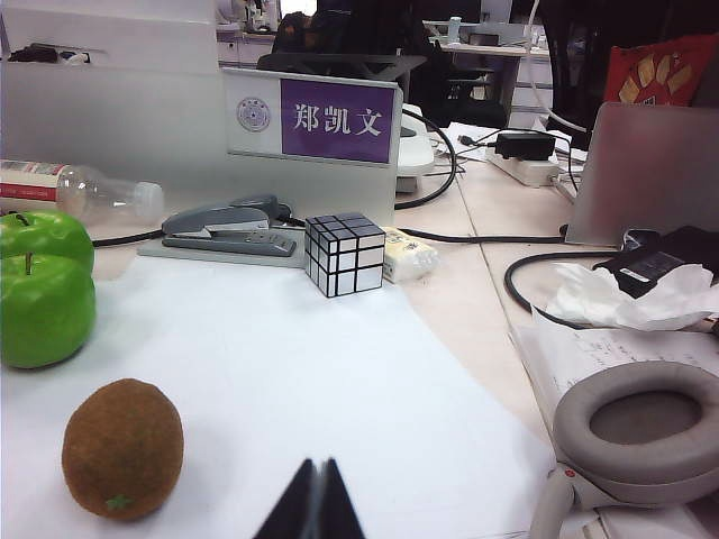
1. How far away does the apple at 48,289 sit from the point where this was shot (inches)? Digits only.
13.3
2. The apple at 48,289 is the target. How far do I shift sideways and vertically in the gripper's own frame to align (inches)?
left 8.0; down 4.2
